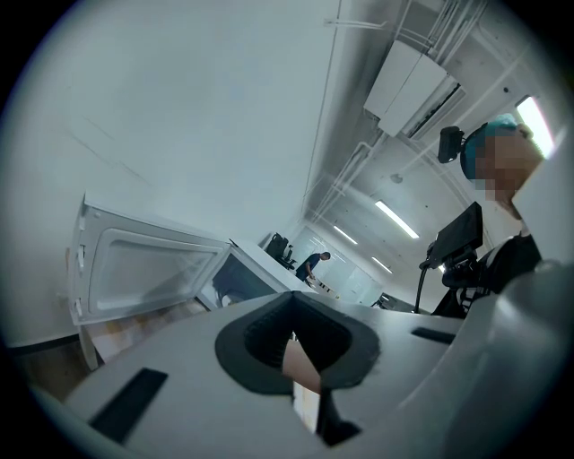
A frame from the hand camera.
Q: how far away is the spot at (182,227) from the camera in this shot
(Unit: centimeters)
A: 21.0 centimeters
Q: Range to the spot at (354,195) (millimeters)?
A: 3839 millimeters
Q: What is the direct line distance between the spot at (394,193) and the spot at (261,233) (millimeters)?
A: 3046 millimeters
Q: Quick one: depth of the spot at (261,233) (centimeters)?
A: 202.7 centimeters
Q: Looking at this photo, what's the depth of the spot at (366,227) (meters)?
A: 4.424 meters
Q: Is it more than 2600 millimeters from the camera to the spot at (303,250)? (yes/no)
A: yes
